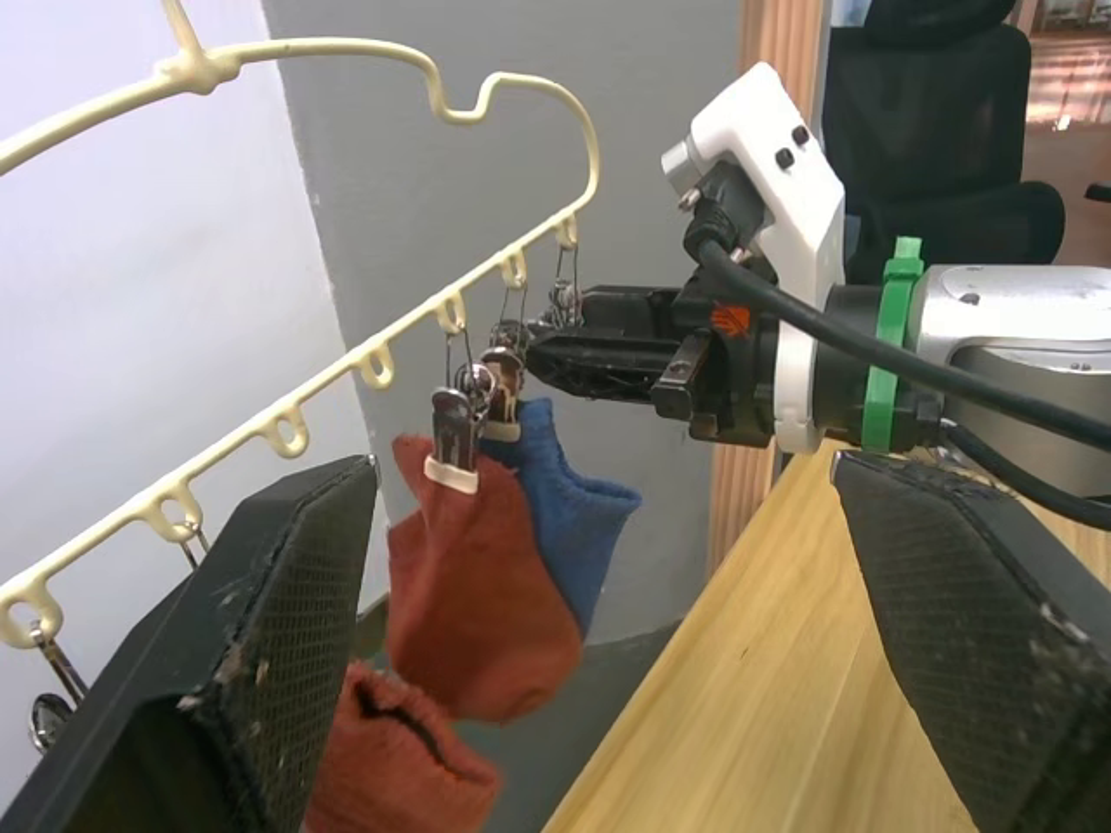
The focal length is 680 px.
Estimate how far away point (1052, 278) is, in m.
0.18
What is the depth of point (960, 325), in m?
0.17
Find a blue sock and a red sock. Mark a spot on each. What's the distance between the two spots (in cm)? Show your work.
Blue sock: at (580, 512), depth: about 24.9 cm
Red sock: at (483, 632), depth: about 26.5 cm
Difference across the image: about 6.2 cm
Depth difference = 26.5 - 24.9 = 1.6 cm
Straight-line distance = sqrt(difference across the image^2 + depth difference^2) = sqrt(6.2^2 + 1.6^2) = 6.4 cm
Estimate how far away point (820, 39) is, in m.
0.40
